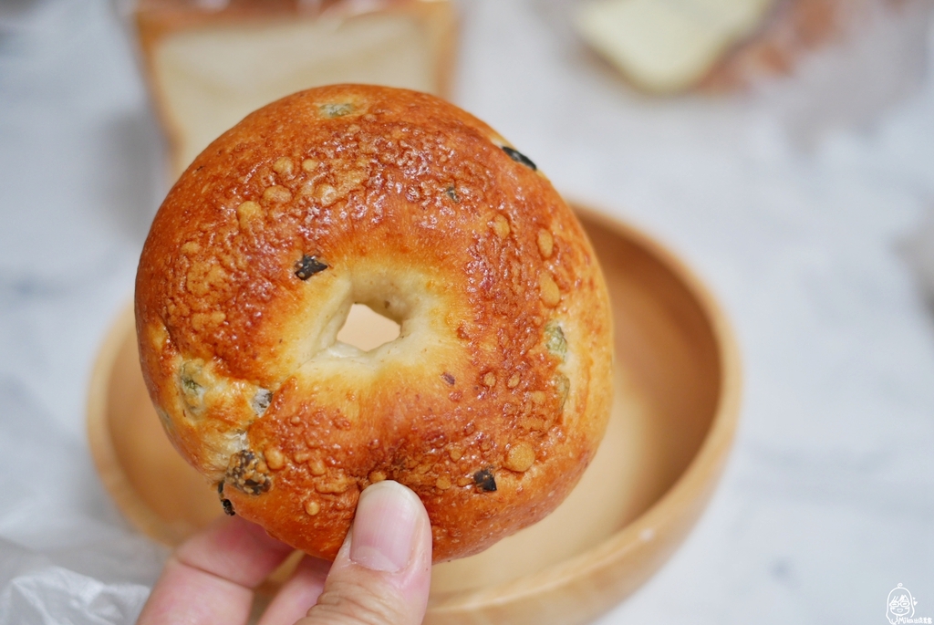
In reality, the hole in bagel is 12 mm wide.
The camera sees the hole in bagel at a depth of 229 mm.
